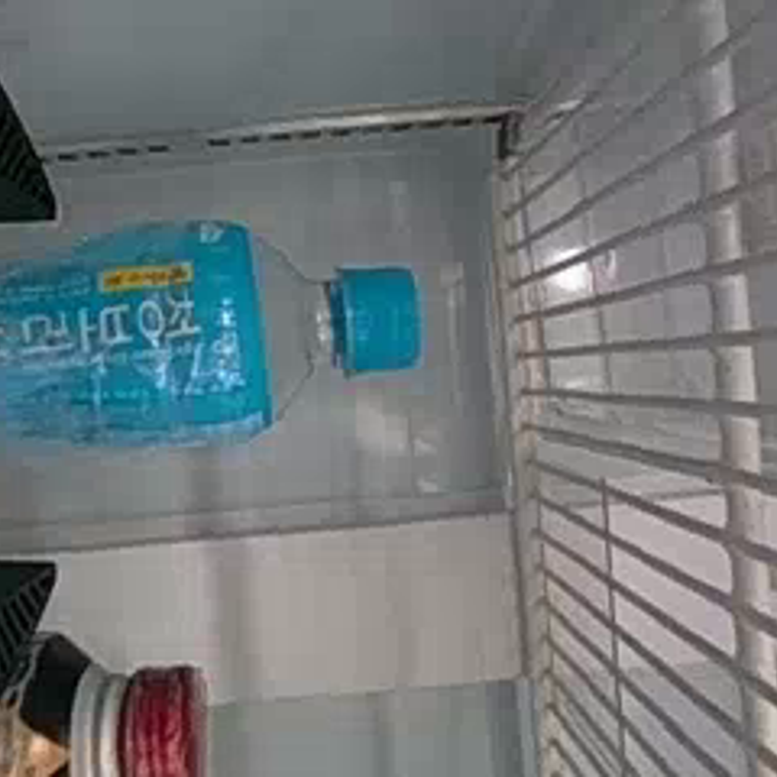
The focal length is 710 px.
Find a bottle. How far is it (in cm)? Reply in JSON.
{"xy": [147, 338], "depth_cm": 17.6}
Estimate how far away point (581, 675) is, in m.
0.288
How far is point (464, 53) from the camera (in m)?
0.262
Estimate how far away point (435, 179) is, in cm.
34.4
